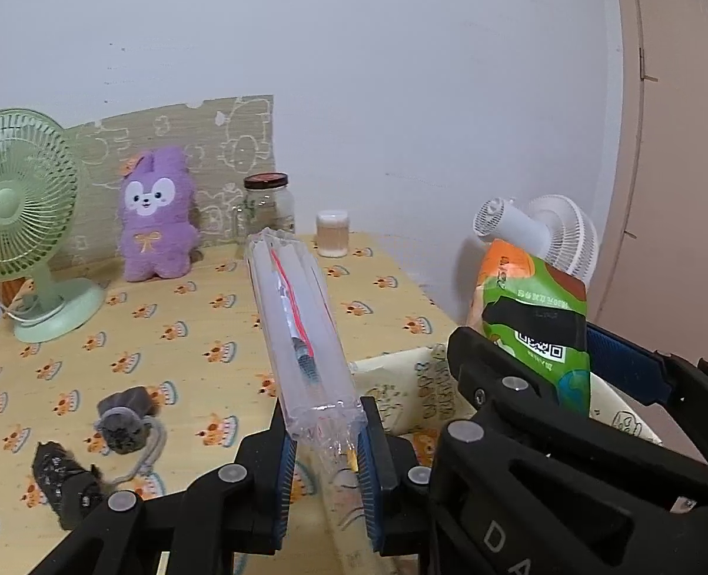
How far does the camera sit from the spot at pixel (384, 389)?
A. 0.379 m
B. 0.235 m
B.

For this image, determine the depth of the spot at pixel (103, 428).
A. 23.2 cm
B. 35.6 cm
A.

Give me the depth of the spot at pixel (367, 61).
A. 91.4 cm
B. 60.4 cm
B.

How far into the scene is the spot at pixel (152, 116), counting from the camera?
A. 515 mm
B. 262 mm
A.

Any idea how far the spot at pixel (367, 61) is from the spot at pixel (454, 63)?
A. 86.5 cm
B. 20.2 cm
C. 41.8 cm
B.

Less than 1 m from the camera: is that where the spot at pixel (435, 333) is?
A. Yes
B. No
A.

